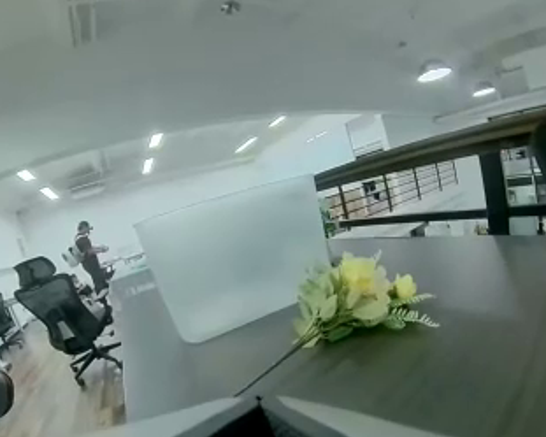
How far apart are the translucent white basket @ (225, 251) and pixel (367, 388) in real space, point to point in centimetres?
Roughly 29.8 centimeters.
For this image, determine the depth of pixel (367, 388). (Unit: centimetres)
Roughly 22.5 centimeters.
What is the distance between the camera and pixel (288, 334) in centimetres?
Roughly 38.0 centimeters.
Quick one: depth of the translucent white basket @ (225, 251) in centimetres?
Roughly 43.7 centimeters.
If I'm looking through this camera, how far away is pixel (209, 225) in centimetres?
Roughly 42.7 centimeters.
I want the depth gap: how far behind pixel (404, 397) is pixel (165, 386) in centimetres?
Roughly 11.2 centimeters.
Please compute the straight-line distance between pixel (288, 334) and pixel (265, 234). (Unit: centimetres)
Roughly 17.6 centimeters.
